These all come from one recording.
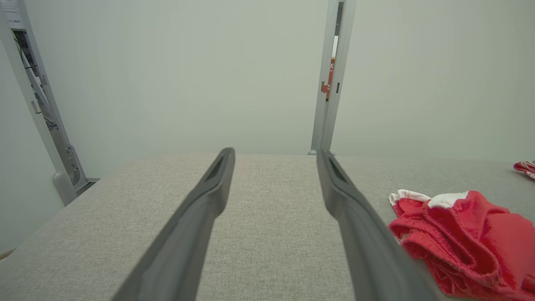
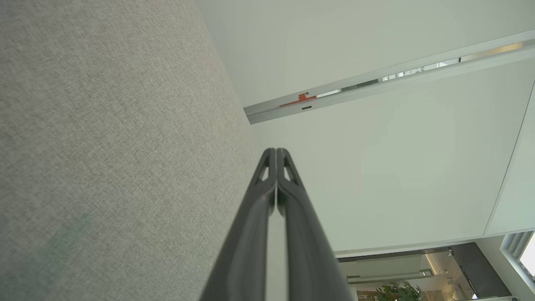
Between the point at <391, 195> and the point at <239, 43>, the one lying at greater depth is the point at <391, 195>.
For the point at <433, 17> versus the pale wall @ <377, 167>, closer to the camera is the point at <433, 17>.
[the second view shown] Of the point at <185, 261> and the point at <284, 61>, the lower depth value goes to the point at <185, 261>.
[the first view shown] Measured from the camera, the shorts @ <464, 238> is 203mm away.
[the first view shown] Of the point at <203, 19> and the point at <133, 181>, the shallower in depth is the point at <133, 181>.
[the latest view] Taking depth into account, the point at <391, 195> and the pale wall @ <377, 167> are 186mm apart.
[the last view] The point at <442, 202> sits 894mm from the camera.
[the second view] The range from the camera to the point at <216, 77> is 345mm.
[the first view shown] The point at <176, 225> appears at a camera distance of 64mm.
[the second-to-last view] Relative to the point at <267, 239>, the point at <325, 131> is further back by 512mm.
